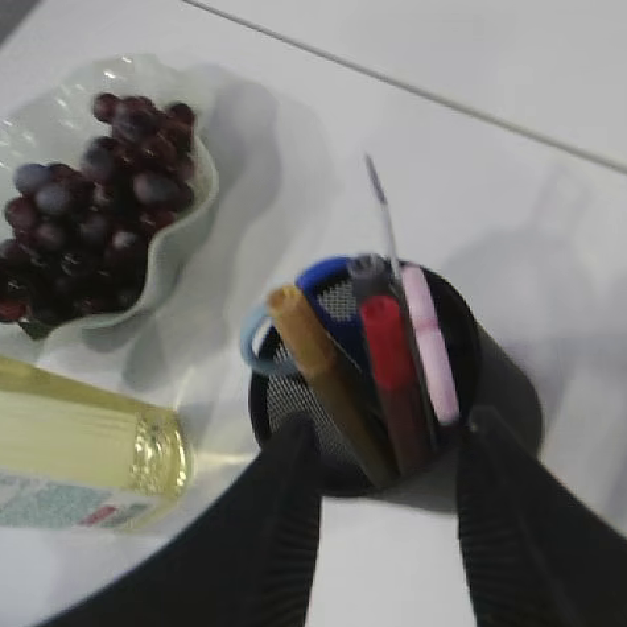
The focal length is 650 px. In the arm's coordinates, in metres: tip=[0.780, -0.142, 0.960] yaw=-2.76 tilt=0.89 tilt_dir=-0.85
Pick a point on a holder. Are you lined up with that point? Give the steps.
Holder: pixel (487, 375)
Going straight down, the gripper lands at: (538, 501)
Error right in the picture ≈ 0.002 m
Error up in the picture ≈ 0.031 m
Picture right, in the arm's axes = (cos(yaw), sin(yaw)) = (cos(-2.76), sin(-2.76)) = (-0.928, -0.372)
Picture up, in the arm's axes = (-sin(yaw), cos(yaw)) = (0.372, -0.928)
Move = error right · picture right + error up · picture up = 0.002 · (-0.928, -0.372) + 0.031 · (0.372, -0.928) = (0.010, -0.030) m
Target = tip + move = (0.780, -0.142) + (0.010, -0.030) = (0.790, -0.172) m
Length of the move = √(0.010² + (-0.030)²) = 0.032 m
Lined up (within 0.02 m)? 0.032 ≥ 0.02, so no
